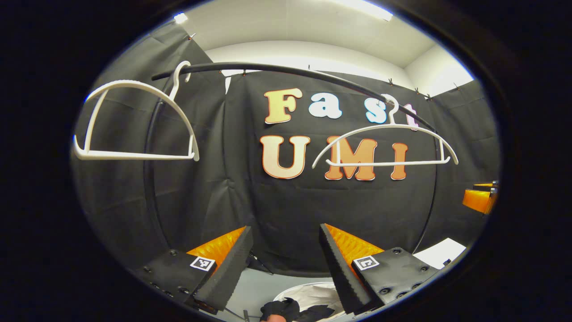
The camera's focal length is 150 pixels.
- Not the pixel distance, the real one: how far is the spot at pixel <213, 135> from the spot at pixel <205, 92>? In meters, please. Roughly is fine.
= 0.35
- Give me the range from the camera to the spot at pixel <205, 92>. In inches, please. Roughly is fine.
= 29
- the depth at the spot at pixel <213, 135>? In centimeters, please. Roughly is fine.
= 86
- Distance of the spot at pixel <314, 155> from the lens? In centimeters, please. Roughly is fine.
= 89
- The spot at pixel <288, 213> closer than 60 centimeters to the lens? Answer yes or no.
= No
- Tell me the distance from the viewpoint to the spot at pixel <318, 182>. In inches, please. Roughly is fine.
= 34
